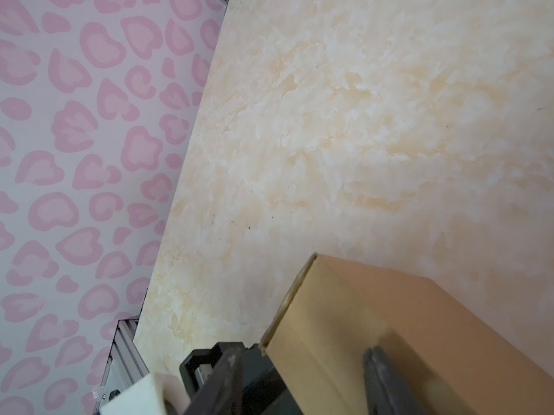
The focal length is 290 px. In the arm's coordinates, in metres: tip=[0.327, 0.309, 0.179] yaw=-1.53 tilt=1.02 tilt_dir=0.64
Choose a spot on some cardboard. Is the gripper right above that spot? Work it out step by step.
Cardboard: pixel (325, 342)
Where the gripper would land: (334, 357)
Error right in the picture ≈ -0.004 m
Error up in the picture ≈ 0.004 m
Picture right, in the arm's axes = (cos(yaw), sin(yaw)) = (cos(-1.53), sin(-1.53)) = (0.041, -0.999)
Picture up, in the arm's axes = (-sin(yaw), cos(yaw)) = (0.999, 0.041)
Move = error right × picture right + error up × picture up = -0.004 × (0.041, -0.999) + 0.004 × (0.999, 0.041) = (0.004, 0.004) m
New position = tip + move = (0.327, 0.309) + (0.004, 0.004) = (0.331, 0.313) m
Distance to move = √(0.004² + 0.004²) = 0.006 m
Lined up (within 0.02 m)? 0.006 < 0.02, so yes
